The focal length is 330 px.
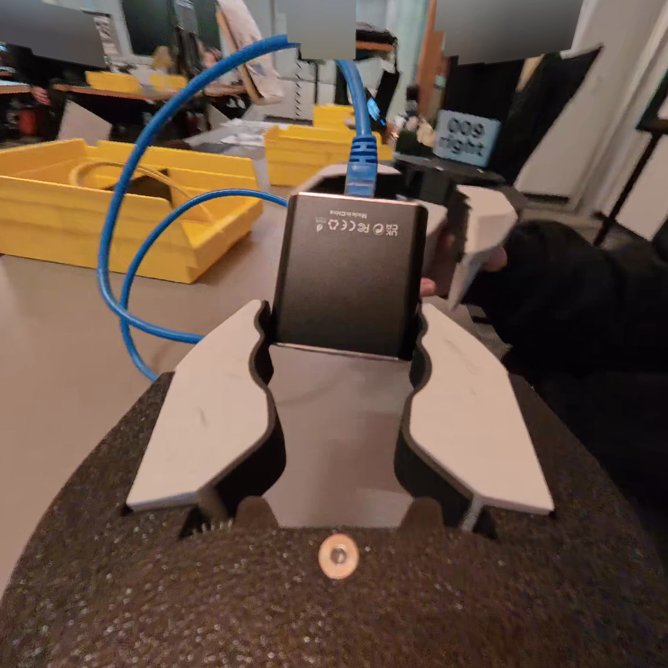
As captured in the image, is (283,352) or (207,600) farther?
(283,352)

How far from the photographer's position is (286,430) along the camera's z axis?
0.796 feet

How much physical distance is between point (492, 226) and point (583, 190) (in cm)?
424.8

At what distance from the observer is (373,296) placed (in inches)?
4.55

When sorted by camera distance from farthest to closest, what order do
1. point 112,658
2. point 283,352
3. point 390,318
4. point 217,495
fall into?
point 283,352
point 390,318
point 217,495
point 112,658

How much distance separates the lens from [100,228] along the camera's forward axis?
1.178ft

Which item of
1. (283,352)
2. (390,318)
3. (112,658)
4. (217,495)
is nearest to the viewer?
(112,658)

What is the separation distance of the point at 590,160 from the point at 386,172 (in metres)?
4.39

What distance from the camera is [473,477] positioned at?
64mm

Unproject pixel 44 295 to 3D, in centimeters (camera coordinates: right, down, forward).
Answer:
(-31.0, -4.2, 35.8)

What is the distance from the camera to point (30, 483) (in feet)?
0.67

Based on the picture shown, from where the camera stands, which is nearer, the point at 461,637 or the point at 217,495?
the point at 461,637

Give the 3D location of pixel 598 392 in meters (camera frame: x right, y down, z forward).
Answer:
(0.220, 0.048, 0.265)

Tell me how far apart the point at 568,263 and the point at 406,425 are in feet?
0.94

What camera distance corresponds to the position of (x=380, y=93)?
107.71 inches

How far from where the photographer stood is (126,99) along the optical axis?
272.4 centimetres

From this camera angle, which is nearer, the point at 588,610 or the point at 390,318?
the point at 588,610

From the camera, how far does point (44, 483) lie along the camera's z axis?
0.673ft

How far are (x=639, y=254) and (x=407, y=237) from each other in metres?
0.30

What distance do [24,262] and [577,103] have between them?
4.35 m

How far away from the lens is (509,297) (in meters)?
0.29

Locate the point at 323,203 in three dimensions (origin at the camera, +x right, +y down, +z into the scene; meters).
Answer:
(-0.004, -0.048, 0.121)

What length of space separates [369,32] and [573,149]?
2.46 m
